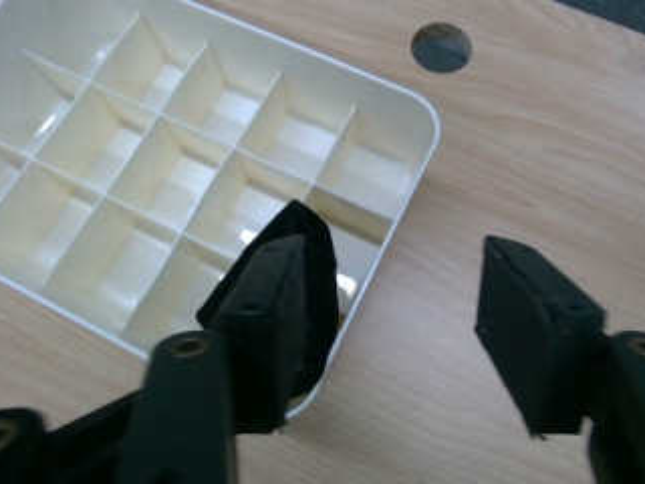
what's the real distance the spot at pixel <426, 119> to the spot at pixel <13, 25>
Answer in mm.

Approximately 281 mm.

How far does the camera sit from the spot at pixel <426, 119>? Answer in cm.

Approximately 26.1 cm.

